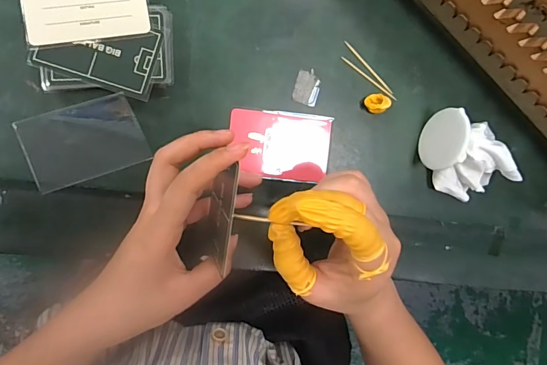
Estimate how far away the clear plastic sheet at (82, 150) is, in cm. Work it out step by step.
Endpoints: (25, 161), (139, 123)
Real size ≈ 9.2 cm
Size in the image = √((139 - 25)² + (161 - 123)²) = 120 px
Focal length ≈ 380 px
Depth = focal length · real size / size in the image = 380 · 9.2 / 120 = 29.1 cm
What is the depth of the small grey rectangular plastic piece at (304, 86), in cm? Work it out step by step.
Endpoints: (311, 69), (301, 104)
Real size ≈ 3.1 cm
Size in the image = √((311 - 301)² + (104 - 69)²) = 36 px
Depth = focal length · real size / size in the image = 380 · 3.1 / 36 = 32.7 cm
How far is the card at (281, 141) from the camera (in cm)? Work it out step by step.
Endpoints: (229, 128), (332, 128)
Real size ≈ 8.7 cm
Size in the image = 332 - 229 = 103 px
Depth = focal length · real size / size in the image = 380 · 8.7 / 103 = 32.1 cm
